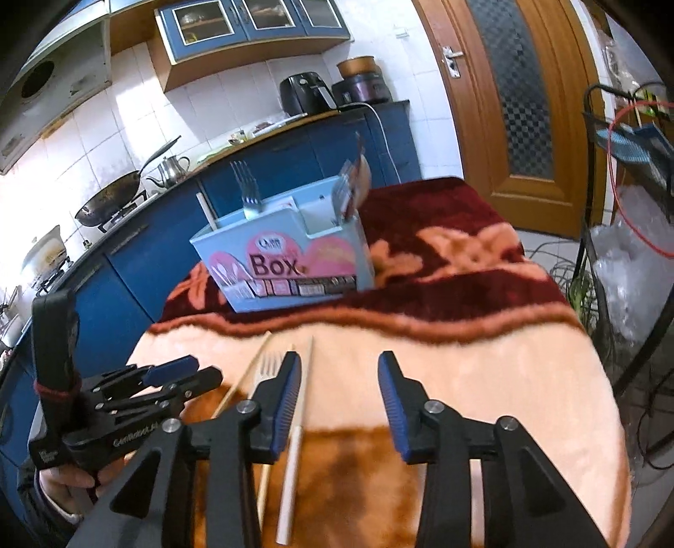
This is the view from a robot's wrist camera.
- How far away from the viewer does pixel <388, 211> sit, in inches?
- Around 15.9 in.
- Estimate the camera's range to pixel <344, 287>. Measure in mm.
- Looks like 271 mm.
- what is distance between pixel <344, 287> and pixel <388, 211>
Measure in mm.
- Estimated: 199 mm.
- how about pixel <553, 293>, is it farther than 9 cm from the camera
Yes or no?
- yes
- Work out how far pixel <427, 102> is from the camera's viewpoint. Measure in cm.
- Roughly 110.8 cm from the viewpoint.
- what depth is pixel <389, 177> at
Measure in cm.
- That's 127.7 cm.
